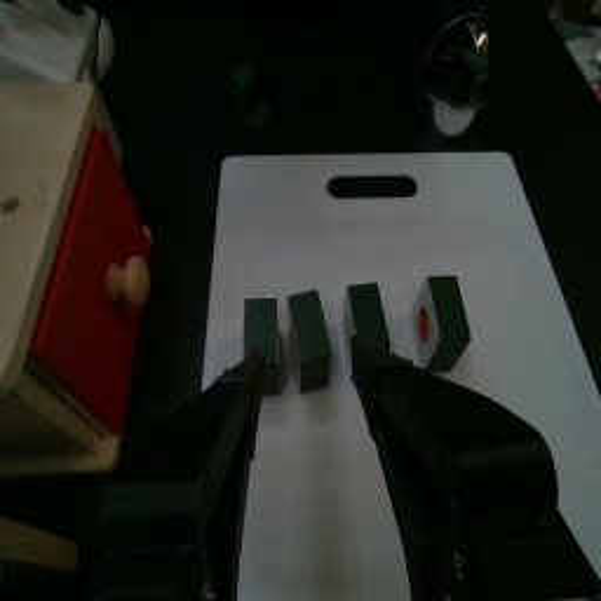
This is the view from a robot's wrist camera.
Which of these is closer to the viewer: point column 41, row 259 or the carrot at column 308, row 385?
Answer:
no carrot visible
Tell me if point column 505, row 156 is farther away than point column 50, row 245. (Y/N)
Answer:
Y
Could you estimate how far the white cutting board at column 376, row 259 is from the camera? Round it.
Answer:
roughly 10 inches
